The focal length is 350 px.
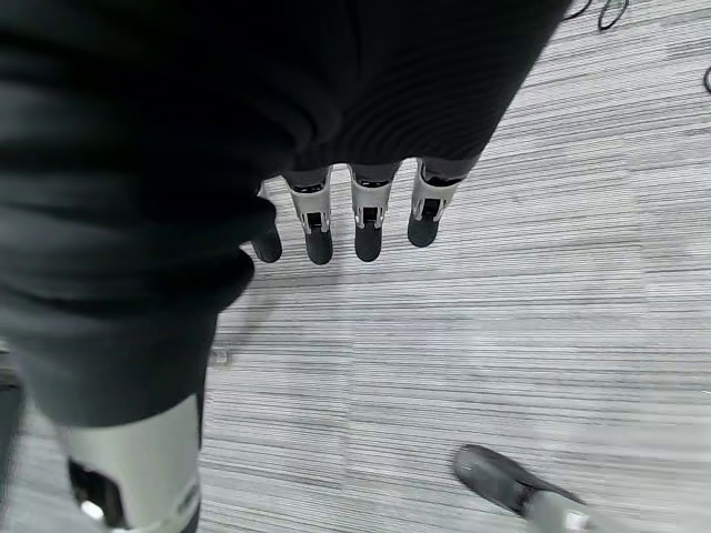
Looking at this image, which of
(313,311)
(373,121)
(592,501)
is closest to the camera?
(373,121)

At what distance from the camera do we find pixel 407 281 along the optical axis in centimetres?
67.3

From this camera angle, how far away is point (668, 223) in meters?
0.55

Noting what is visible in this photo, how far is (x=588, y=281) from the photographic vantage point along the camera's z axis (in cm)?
57.0

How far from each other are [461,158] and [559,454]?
61.8cm

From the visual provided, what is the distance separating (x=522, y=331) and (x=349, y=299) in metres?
0.31

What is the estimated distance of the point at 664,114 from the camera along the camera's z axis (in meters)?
0.57

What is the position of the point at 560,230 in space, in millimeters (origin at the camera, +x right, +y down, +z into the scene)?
(373, -89, 597)

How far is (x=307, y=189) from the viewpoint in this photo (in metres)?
0.12

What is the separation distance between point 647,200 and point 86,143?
0.74 metres

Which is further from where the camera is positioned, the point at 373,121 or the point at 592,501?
the point at 592,501

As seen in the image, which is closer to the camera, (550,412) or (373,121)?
(373,121)

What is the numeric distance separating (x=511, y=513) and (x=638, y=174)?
578 mm

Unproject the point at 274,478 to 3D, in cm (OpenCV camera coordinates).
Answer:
(-13.0, 39.5, 71.8)

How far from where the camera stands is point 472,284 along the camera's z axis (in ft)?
2.07

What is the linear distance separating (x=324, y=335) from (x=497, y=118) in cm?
65.6

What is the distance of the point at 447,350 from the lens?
0.63 m

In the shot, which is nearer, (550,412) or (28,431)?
(550,412)

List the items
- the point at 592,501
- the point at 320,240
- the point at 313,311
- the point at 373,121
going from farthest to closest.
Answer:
the point at 313,311 > the point at 592,501 > the point at 320,240 > the point at 373,121

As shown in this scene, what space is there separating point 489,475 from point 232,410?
20.57 inches

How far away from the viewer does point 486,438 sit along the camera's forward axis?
583 mm

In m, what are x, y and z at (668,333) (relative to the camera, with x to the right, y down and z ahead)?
(0.486, 0.074, 0.521)

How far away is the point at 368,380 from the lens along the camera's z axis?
0.67 meters
